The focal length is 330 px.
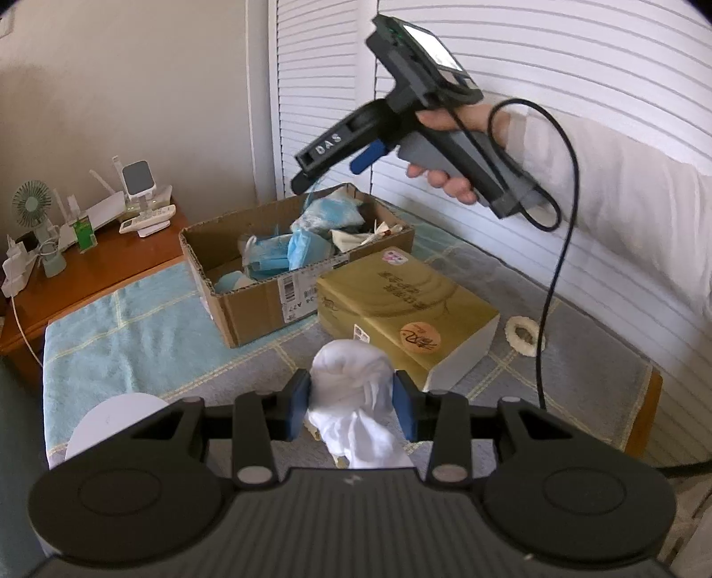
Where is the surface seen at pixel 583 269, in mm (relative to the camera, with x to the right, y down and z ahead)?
(289, -36, 339)

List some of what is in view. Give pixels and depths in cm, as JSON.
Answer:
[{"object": "white cloth", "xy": [356, 400], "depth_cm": 13.3}]

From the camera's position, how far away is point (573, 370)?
0.270 meters

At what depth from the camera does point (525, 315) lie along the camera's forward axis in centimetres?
33.1

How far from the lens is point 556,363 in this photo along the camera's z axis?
27.8cm

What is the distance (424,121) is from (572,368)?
0.872 ft

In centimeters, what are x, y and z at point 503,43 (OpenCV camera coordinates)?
(18.6, -31.3, 28.4)

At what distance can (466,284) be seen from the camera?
1.205ft

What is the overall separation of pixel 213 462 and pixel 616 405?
14.16 inches

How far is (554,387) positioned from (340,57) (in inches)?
26.55

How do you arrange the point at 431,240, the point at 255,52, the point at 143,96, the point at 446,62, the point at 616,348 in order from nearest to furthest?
the point at 446,62
the point at 616,348
the point at 431,240
the point at 143,96
the point at 255,52

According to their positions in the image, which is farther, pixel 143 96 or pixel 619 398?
pixel 143 96

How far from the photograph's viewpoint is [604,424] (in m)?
0.219

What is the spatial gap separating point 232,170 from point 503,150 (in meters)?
0.896

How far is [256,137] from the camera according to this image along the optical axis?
34.81 inches

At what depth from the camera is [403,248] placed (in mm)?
360

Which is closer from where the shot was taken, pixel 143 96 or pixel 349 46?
pixel 349 46

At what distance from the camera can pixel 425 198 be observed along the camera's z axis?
0.510 metres
